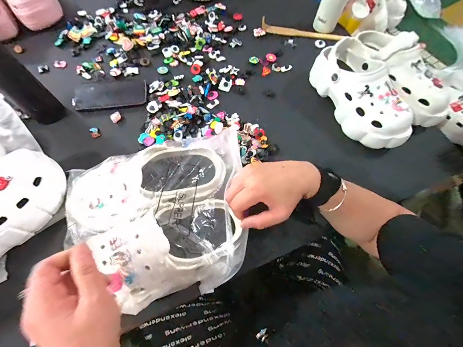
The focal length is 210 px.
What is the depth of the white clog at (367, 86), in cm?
48.4
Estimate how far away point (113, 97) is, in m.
0.505
